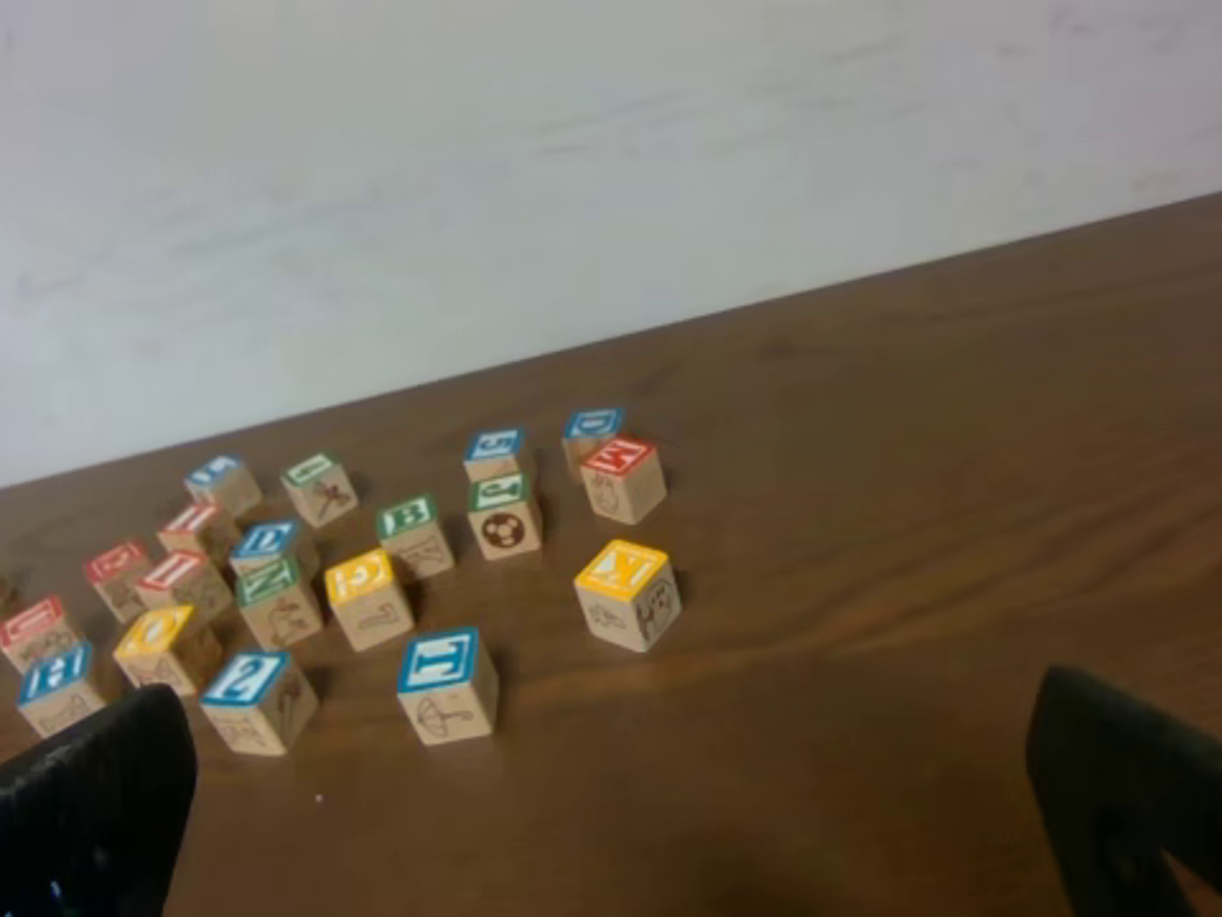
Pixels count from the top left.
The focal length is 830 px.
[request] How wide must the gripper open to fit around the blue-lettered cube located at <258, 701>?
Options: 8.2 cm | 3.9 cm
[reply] 3.9 cm
